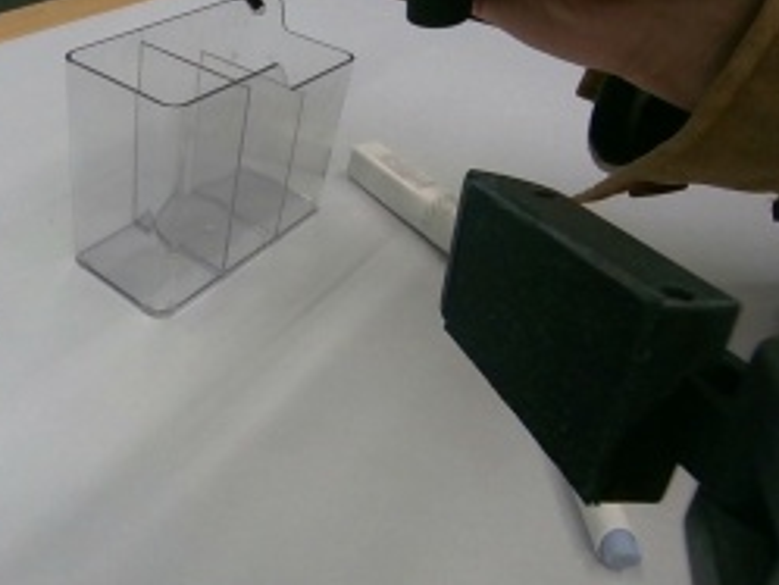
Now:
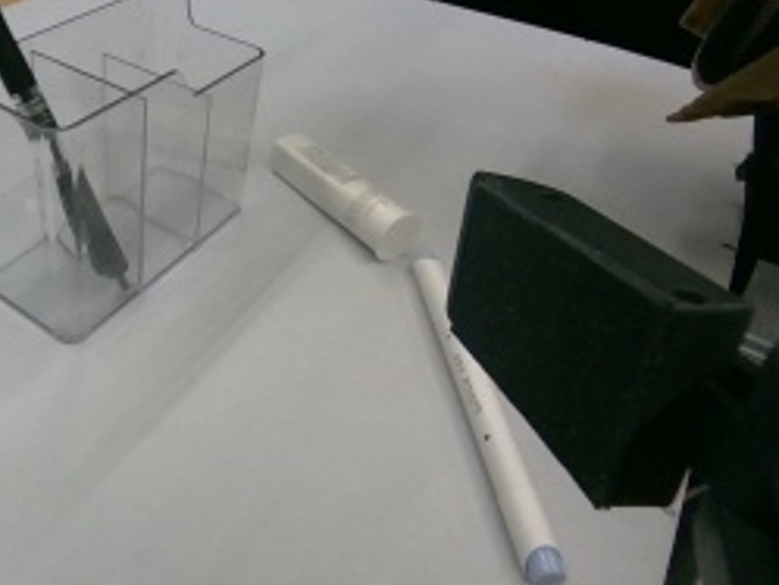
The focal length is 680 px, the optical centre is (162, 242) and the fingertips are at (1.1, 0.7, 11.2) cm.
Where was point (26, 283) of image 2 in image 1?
[117, 259]
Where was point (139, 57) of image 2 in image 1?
[233, 56]
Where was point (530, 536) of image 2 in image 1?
[603, 518]
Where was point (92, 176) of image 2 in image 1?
[192, 158]
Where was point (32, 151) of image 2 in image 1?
[143, 129]
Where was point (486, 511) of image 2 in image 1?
[559, 492]
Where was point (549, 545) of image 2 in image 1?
[623, 529]
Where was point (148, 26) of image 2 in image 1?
[243, 29]
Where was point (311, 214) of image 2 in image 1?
[385, 217]
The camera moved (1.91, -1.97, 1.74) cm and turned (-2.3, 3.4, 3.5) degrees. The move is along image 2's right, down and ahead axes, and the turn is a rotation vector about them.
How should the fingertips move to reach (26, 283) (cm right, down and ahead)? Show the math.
Match in image 1: (117, 259)
Lens distortion: small
Without the rotation = (117, 259) rotated by (2.3, -3.4, -3.5) degrees = (77, 236)
Shift in x = 77 - 26 = 51 px
Pixels from centre = 77 - 162 = -85 px
Depth = (focal length * move right - pixels from centre * move ahead) / shift = (680 * 1.91 - (-85) * 1.74) / 51 = (1298.8 - (-147.9)) / 51 = 1446.7 / 51 = 28.4 cm
Right of the camera = (x - centre x) * depth / focal length = (26 - 162) * 28.4 / 680 = -5.7 cm
Down from the camera = (y - centre y) * depth / focal length = (283 - 242) * 28.4 / 680 = 1.7 cm
From the fingertips = (right, down, depth) - fingertips = (-5.7, 1.7, 28.4) - (1.1, 0.7, 11.2) = (-6.8, 1.0, 17.2) cm
If I closed now, would that point be between the fingertips? no
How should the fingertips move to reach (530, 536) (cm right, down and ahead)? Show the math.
Match in image 1: (603, 518)
Lens distortion: small
Without the rotation = (603, 518) rotated by (2.3, -3.4, -3.5) degrees = (556, 453)
Shift in y = 453 - 536 = -83 px
Pixels from centre = 453 - 242 = 211 px
Depth = (focal length * move down - pixels from centre * move ahead) / shift = (680 * (-1.97) - 211 * 1.74) / (-83) = (-1339.6 - 367.14) / (-83) = -1706.74 / (-83) = 20.6 cm
Right of the camera ~ 11.3 cm
Down from the camera ~ 9.0 cm
From the fingertips = (right, down, depth) - fingertips = (11.3, 9.0, 20.6) - (1.1, 0.7, 11.2) = (10.2, 8.3, 9.4) cm
If I closed now, would that point be between the fingertips? no
